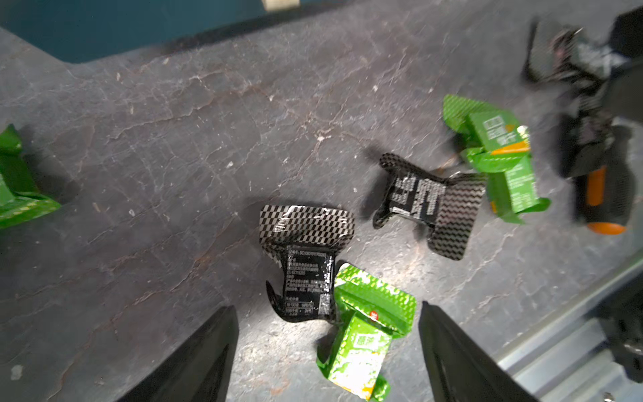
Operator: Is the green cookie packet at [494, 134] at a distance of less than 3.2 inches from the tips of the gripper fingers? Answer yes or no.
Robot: no
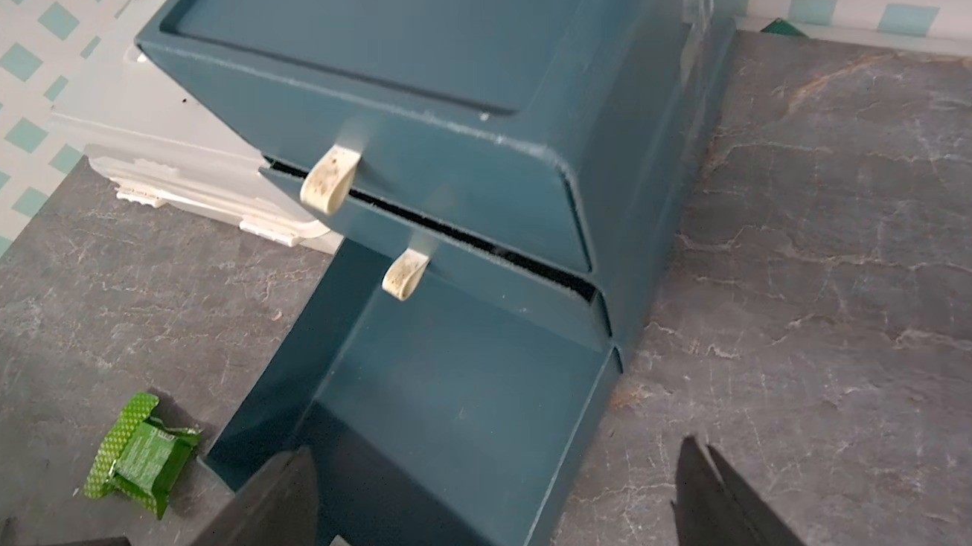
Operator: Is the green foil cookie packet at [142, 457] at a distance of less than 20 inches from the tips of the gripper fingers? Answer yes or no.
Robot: yes
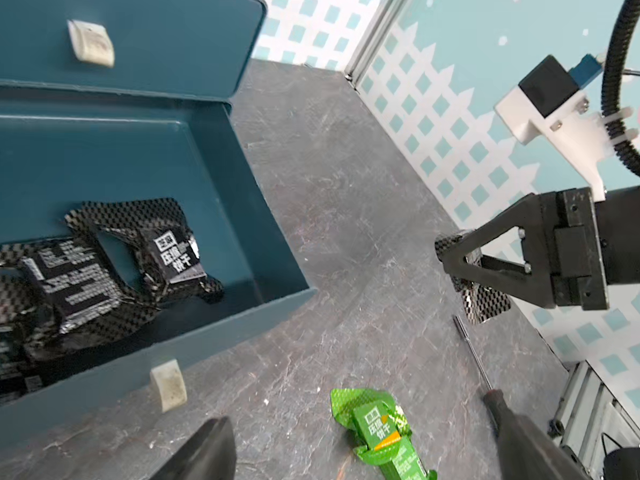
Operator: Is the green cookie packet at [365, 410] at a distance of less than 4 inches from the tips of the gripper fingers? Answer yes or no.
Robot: no
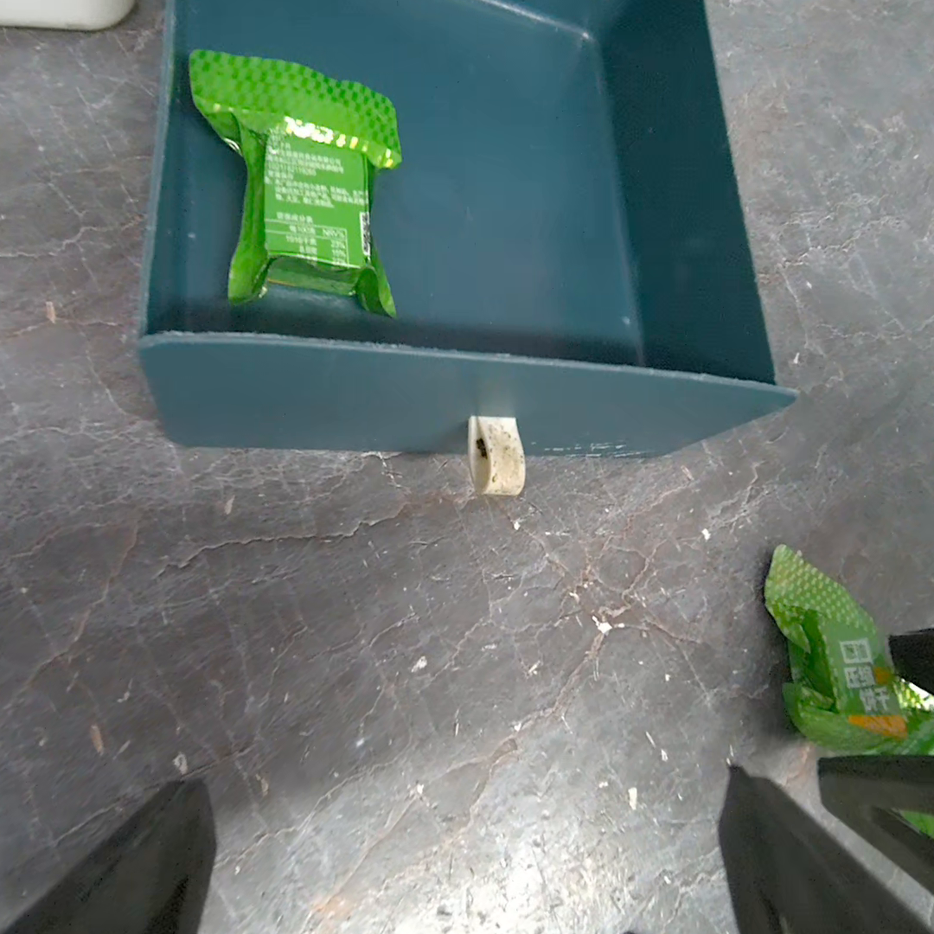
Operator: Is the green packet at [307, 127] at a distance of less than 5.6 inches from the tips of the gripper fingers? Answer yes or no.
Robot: no
